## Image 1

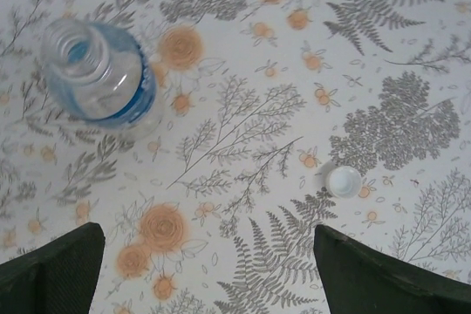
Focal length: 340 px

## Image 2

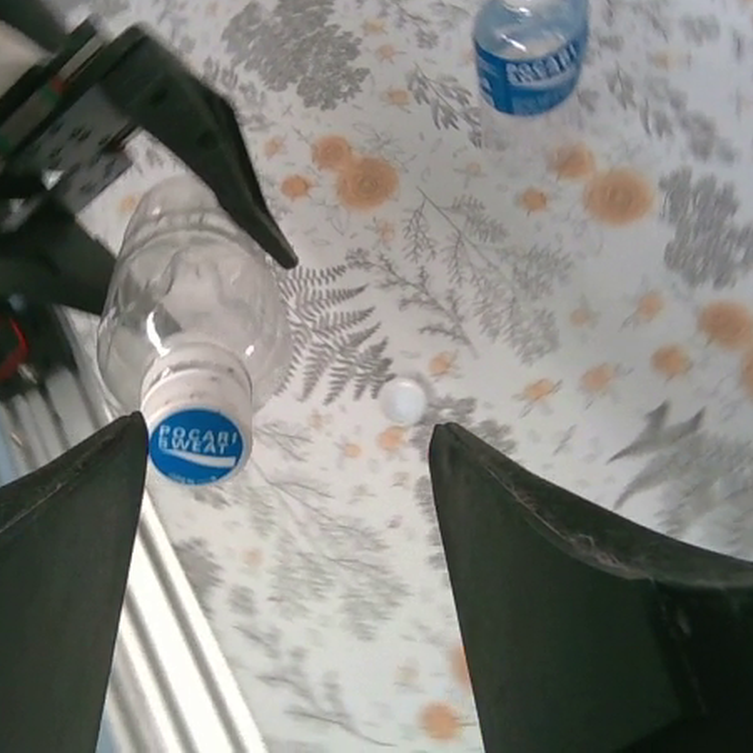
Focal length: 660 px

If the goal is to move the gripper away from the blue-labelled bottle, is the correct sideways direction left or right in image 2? right
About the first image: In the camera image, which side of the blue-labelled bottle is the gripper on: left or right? right
